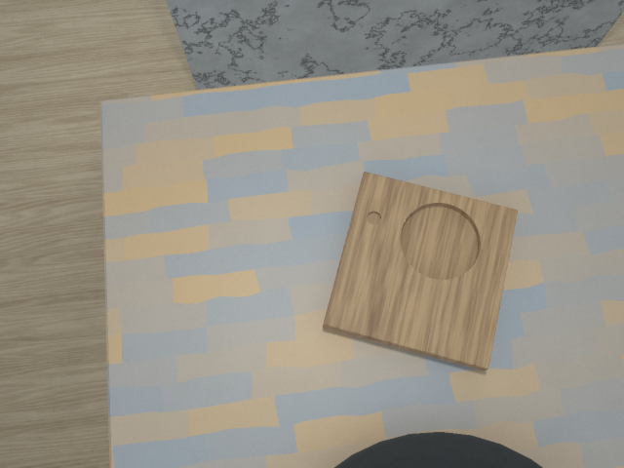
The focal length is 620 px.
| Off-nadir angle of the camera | 17 deg |
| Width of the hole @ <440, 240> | 53 millimetres |
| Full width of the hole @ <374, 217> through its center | 9 millimetres |
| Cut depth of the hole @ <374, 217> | 3 millimetres |
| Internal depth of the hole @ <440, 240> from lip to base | 7 millimetres |
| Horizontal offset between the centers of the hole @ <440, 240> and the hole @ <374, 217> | 46 millimetres |
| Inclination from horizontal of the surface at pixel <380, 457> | 28 deg |
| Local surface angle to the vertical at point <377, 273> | 90 deg |
